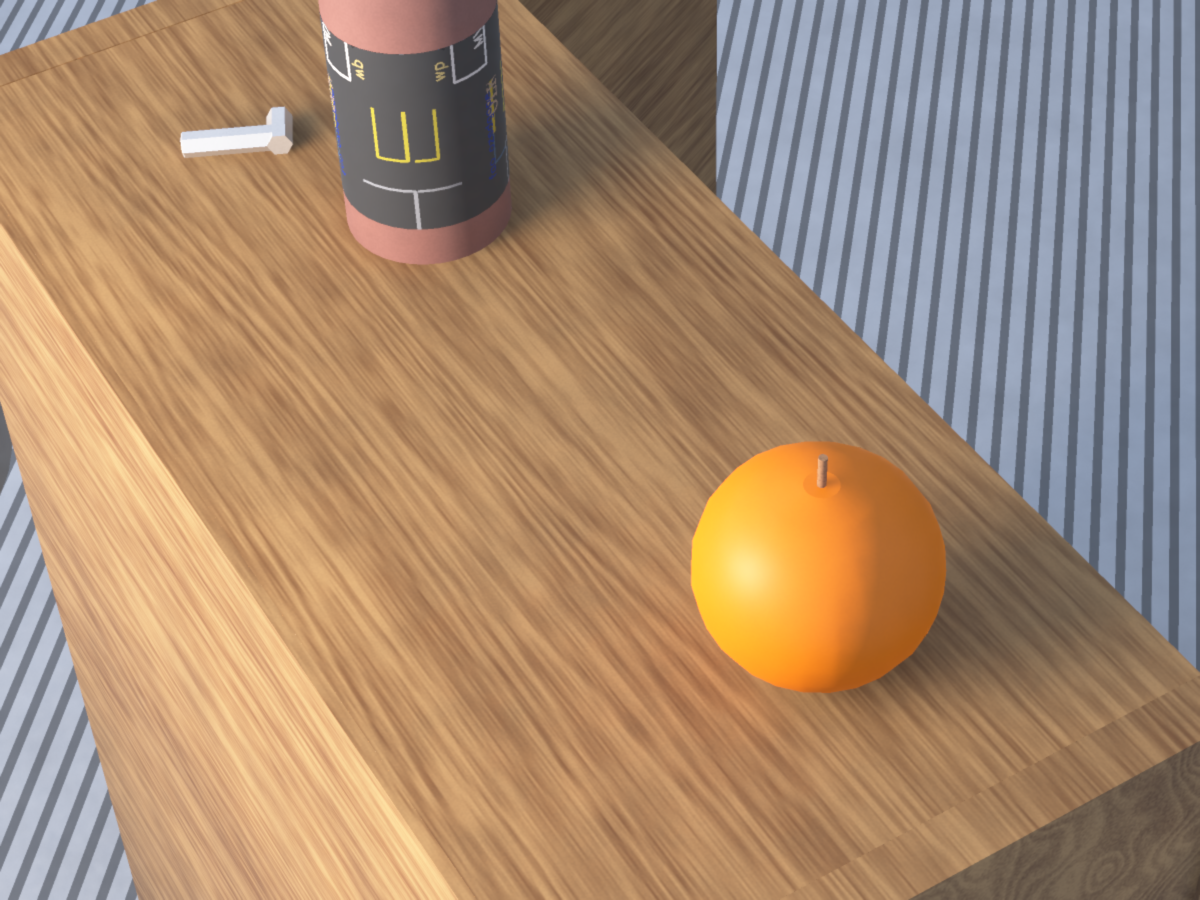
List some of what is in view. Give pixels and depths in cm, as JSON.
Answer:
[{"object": "hex key", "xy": [242, 137], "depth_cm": 86.4}]

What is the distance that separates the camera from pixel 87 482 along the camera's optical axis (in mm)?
897

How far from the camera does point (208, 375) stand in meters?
0.791

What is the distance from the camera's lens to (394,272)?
0.823 metres

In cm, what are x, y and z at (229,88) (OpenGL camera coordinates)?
(-13.2, 12.9, -89.6)

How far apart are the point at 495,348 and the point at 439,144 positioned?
6.7 cm

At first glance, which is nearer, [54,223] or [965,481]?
[965,481]

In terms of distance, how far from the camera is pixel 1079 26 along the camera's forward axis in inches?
83.78

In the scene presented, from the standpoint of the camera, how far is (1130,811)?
68.1cm

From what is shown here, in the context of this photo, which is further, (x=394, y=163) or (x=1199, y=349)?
(x=1199, y=349)

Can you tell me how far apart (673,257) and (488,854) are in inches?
9.57

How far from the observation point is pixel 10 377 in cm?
95.6

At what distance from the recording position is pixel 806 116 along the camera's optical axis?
2052 millimetres

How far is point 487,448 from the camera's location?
0.764 meters

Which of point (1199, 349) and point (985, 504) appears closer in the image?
point (985, 504)

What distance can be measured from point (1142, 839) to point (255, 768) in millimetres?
295

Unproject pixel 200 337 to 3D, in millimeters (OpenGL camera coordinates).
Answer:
(-128, 36, -803)

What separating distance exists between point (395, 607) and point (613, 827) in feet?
0.329
